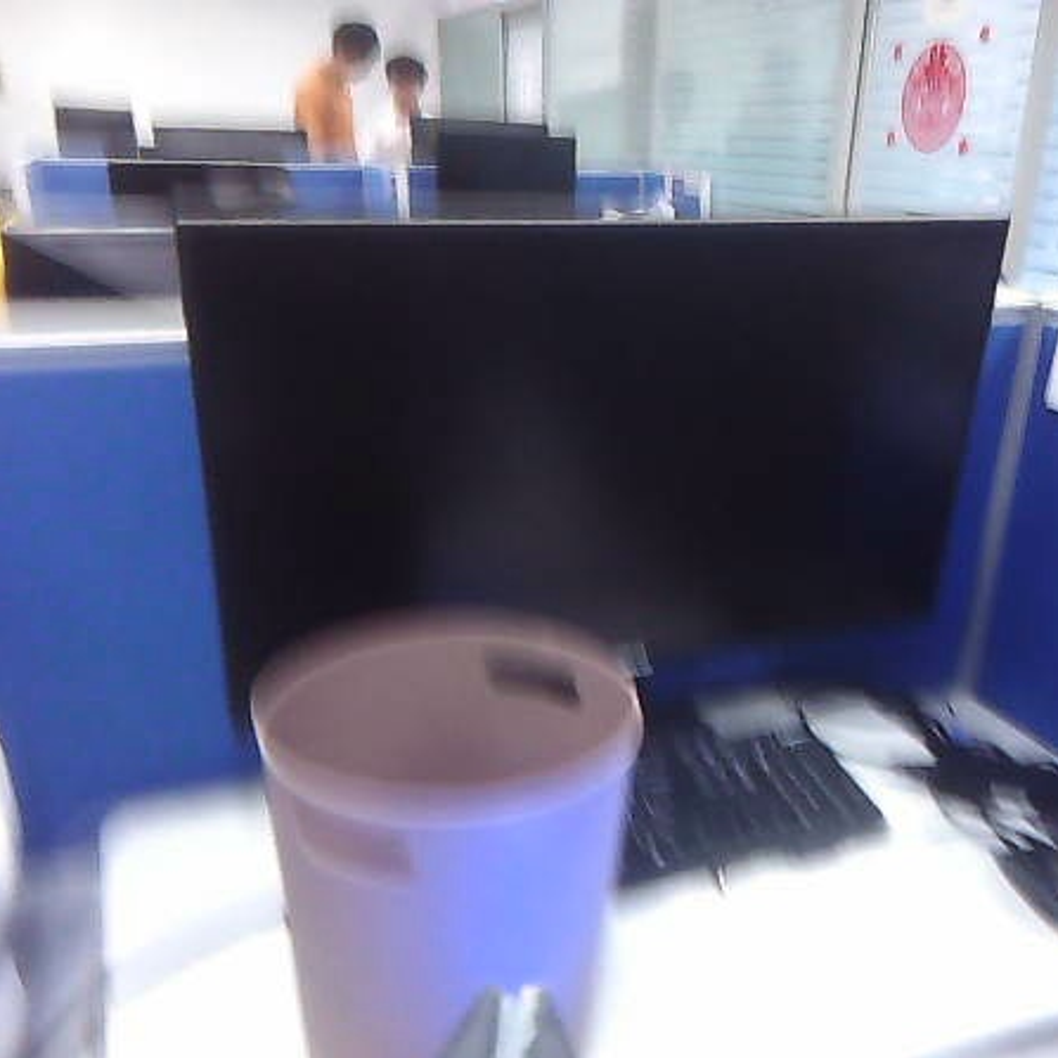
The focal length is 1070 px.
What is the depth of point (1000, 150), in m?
3.19
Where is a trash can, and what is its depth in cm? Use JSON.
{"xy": [446, 829], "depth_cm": 48.6}
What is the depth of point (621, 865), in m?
0.82
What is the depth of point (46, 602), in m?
0.81
